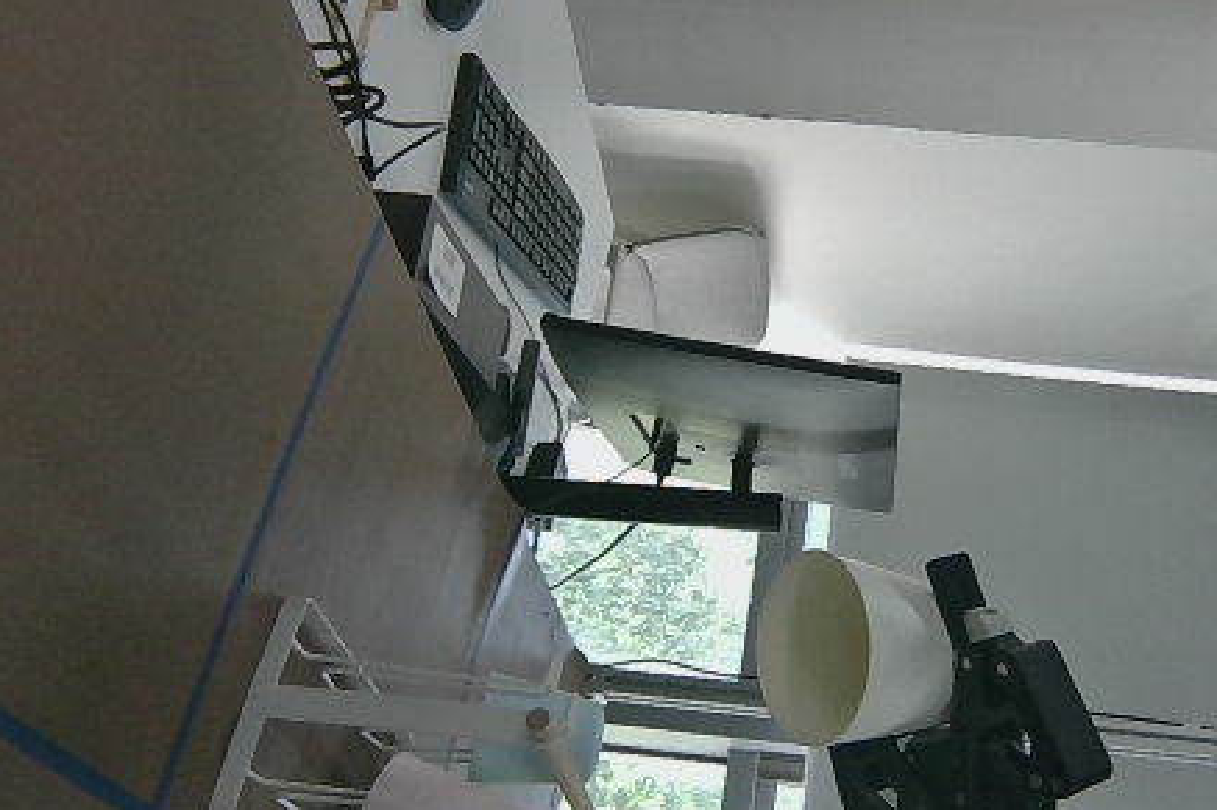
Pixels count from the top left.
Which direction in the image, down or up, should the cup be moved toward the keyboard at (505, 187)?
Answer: up
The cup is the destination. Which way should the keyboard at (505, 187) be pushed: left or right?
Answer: right
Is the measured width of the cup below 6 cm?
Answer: no
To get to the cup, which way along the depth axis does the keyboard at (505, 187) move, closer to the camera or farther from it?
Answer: closer
